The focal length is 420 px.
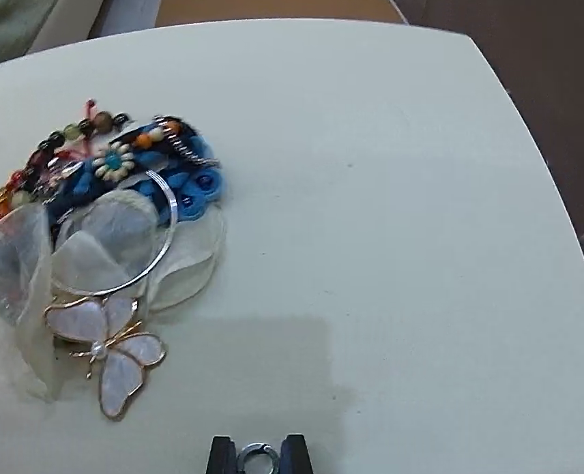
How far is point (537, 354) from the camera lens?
13.4cm

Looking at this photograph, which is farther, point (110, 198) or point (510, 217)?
point (510, 217)

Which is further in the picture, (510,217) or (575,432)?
(510,217)

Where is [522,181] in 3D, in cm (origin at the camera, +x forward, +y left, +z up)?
(17.6, -10.7, 3.2)

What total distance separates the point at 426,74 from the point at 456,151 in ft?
0.19

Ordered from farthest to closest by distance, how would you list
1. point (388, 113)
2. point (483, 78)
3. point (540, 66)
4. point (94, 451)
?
point (540, 66)
point (483, 78)
point (388, 113)
point (94, 451)

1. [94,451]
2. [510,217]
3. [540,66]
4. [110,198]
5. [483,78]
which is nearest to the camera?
[94,451]

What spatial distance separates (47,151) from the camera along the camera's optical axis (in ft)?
0.54

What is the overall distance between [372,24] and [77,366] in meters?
0.24

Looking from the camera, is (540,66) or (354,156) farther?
(540,66)

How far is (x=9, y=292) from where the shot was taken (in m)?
0.12

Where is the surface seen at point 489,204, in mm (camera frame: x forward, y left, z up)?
(168, -84, 18)

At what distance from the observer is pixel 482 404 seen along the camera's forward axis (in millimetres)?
124

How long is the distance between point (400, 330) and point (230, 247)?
0.07 meters

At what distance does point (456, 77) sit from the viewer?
214 mm

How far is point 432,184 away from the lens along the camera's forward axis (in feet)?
0.56

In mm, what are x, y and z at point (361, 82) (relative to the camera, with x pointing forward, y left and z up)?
(203, -36, 80)

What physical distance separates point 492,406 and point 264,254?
9.7cm

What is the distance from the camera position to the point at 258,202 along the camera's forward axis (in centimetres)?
16.0

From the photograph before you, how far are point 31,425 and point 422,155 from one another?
7.40 inches

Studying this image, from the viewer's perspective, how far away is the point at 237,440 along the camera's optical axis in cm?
11.5

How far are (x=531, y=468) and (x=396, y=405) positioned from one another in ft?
0.19

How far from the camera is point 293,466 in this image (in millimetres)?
93
